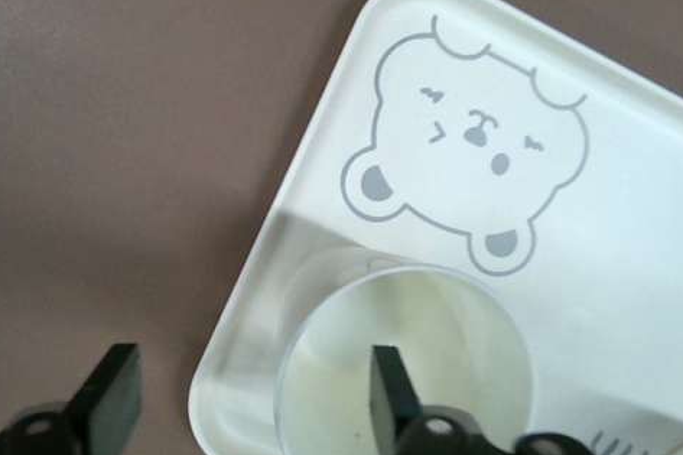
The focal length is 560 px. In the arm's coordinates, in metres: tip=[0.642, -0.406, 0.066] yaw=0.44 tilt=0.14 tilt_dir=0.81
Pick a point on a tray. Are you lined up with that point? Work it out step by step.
Tray: at (631, 201)
Going straight down, the gripper lands at: (243, 324)
Gap right in the picture: about 0.176 m
Gap up in the picture: about 0.044 m
Picture right, in the arm's axes = (cos(yaw), sin(yaw)) = (cos(0.44), sin(0.44)) = (0.905, 0.426)
Picture up, in the arm's axes = (-sin(yaw), cos(yaw)) = (-0.426, 0.905)
Move = gap right * picture right + gap up * picture up = 0.176 * (0.905, 0.426) + 0.044 * (-0.426, 0.905) = (0.141, 0.115) m
Target = tip + move = (0.642, -0.406) + (0.141, 0.115) = (0.783, -0.291) m
Length of the move = sqrt(0.141^2 + 0.115^2) = 0.182 m
Lined up (within 0.02 m)? 0.182 >= 0.02, so no
